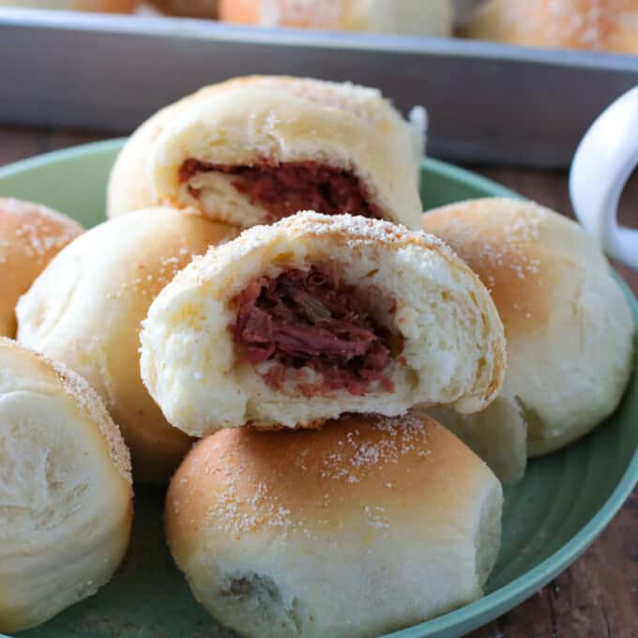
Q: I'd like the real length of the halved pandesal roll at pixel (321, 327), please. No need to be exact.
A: Approximately 0.07m
